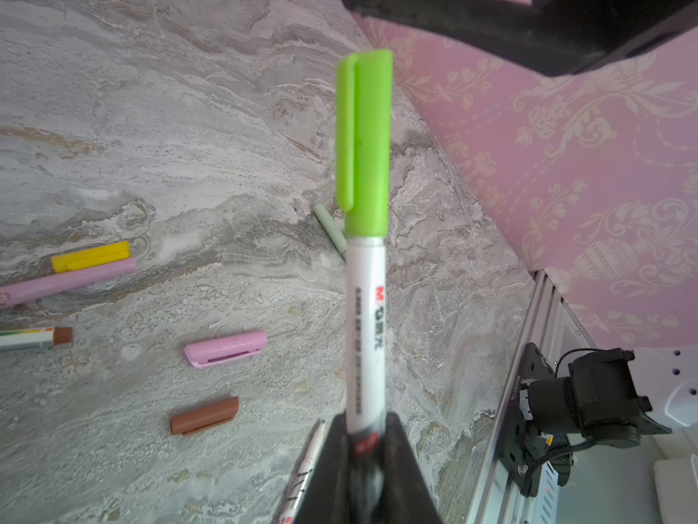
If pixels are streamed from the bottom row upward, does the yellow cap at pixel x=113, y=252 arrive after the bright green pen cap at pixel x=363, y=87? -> no
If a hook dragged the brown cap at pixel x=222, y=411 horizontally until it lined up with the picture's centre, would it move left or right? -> right
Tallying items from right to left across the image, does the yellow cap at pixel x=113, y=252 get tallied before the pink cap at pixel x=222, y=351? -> no
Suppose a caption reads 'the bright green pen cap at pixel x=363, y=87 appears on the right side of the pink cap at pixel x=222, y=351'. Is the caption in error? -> no
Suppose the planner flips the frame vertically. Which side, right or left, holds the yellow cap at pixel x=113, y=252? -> left
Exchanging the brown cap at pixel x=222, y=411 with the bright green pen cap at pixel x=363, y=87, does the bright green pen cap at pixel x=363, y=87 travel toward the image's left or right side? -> left
